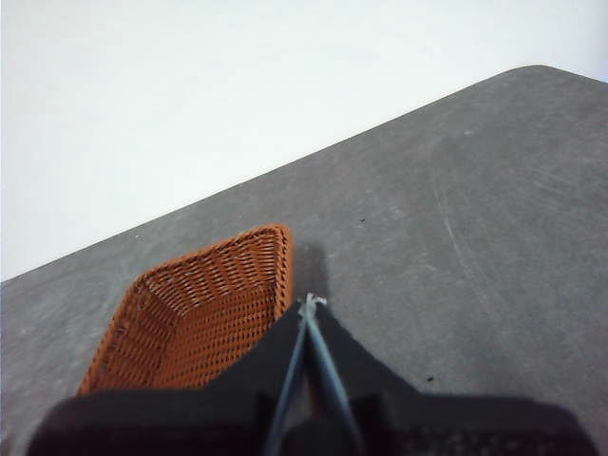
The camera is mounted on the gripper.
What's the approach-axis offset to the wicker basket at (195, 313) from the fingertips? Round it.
12 in
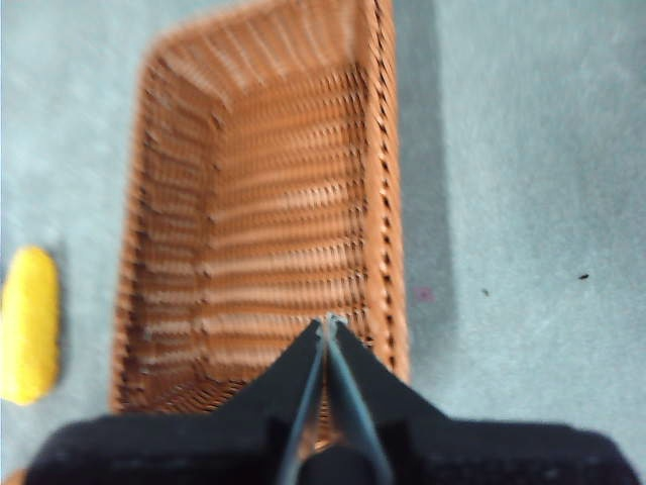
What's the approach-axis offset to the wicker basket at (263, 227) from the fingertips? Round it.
8 in
